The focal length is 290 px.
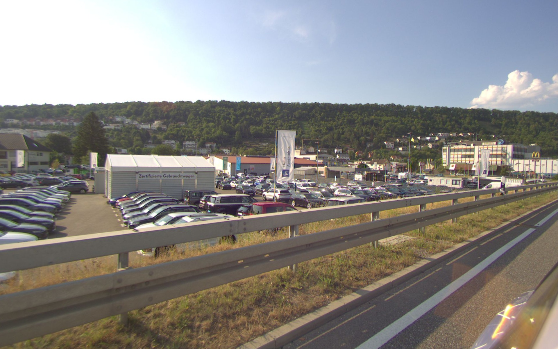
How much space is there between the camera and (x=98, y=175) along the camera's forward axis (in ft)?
138

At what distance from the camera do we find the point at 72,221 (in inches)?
830

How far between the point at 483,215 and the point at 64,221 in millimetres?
24726

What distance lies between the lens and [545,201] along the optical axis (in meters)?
14.0

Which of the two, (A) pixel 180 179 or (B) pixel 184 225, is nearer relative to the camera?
(B) pixel 184 225

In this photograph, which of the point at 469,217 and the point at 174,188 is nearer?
the point at 469,217

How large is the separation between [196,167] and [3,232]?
23.0m

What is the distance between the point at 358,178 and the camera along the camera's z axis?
232 ft

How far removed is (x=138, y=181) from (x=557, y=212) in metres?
33.5

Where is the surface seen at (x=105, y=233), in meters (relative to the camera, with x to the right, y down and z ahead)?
(-10.21, 3.61, 17.34)

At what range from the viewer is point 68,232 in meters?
17.5

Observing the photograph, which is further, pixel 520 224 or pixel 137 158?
pixel 137 158

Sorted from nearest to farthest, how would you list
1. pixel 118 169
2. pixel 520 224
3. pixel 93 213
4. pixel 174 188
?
pixel 520 224 < pixel 93 213 < pixel 118 169 < pixel 174 188

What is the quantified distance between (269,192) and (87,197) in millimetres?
23429

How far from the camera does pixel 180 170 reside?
34.6m

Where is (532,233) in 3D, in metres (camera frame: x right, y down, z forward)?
(6.32, 1.47, 7.07)

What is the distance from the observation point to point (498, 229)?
23.7 ft

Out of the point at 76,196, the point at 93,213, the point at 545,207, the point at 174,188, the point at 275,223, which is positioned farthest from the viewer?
the point at 76,196

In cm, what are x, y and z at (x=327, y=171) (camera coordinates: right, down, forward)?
(1433, 14, 7974)

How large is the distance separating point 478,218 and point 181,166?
31480 mm

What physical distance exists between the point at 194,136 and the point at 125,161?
87.7 feet

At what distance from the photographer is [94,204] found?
3046 centimetres

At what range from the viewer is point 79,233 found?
1736 centimetres
